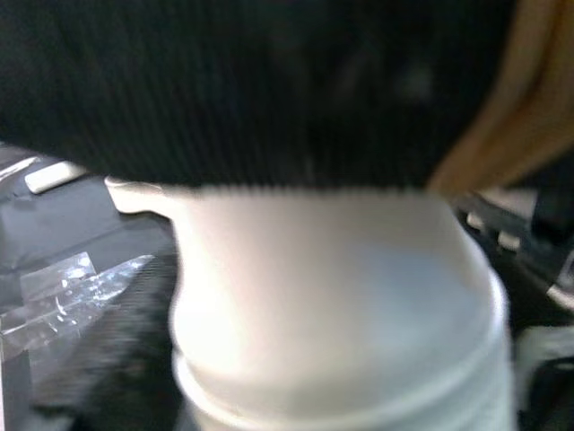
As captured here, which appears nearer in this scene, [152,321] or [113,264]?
[152,321]

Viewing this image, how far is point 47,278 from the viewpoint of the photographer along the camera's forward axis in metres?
0.329

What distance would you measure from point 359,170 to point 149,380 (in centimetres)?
5.0

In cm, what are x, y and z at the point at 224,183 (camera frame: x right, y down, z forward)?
(-1.2, -0.6, 6.8)

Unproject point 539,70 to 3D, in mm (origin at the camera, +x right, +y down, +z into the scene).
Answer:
(41, -23, 59)

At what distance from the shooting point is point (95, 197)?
47.2 cm

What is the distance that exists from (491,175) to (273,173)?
4.3cm

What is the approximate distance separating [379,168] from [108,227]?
1.309ft

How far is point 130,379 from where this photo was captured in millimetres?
56

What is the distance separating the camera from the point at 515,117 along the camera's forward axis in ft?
0.208

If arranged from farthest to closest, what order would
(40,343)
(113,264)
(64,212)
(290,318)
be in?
(64,212) > (113,264) > (40,343) > (290,318)

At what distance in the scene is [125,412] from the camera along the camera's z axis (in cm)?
5.4

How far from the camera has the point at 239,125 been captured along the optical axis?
62mm

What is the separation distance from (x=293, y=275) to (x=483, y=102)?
43 mm

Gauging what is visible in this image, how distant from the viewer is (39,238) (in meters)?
0.398

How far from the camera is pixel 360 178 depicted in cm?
6.8

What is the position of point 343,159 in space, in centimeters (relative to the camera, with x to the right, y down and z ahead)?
(1.0, -1.0, 6.5)

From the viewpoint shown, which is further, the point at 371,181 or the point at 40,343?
the point at 40,343

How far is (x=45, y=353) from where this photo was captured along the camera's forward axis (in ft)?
0.825

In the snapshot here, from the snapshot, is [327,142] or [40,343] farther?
[40,343]

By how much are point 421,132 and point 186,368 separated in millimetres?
58

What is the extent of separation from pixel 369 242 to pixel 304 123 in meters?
0.023

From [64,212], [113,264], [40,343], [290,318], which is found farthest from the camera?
[64,212]
